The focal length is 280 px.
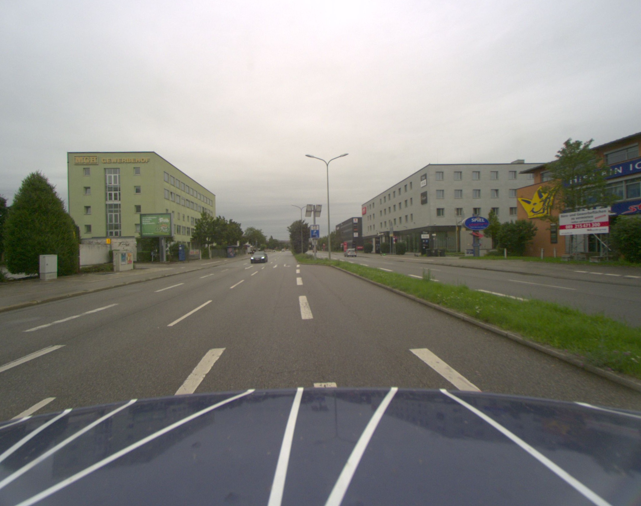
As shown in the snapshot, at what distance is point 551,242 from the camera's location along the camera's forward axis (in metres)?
30.2

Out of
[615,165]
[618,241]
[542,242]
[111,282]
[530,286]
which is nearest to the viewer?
[530,286]

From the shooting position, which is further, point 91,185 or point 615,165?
point 91,185

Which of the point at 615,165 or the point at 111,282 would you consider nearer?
the point at 111,282

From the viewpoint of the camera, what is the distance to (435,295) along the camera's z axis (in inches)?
308

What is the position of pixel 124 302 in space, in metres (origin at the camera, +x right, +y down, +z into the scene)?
(-7.08, 1.79, 9.52)

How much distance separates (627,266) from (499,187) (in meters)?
37.5

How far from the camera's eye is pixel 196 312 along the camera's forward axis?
7817mm

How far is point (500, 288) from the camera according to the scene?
11471 mm

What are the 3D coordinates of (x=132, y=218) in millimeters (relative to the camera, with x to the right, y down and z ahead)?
(-33328, -6144, 46512)

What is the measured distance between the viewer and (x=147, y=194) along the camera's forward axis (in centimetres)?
4625

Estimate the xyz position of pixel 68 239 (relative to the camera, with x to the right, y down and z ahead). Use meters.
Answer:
(-15.43, -0.83, 15.89)

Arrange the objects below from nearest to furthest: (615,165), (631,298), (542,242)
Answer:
(631,298) → (615,165) → (542,242)

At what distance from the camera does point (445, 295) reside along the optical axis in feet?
26.5

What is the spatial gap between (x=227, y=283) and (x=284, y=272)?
6030 millimetres

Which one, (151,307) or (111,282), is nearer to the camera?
(151,307)

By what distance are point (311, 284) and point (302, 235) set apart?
50.7 meters

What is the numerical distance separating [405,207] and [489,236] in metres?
16.0

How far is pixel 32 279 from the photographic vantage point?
1509 centimetres

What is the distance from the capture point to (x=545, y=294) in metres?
10.4

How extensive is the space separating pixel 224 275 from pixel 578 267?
74.2 ft

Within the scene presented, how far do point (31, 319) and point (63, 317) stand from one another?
2.40 ft

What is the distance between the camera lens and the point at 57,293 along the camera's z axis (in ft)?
36.9
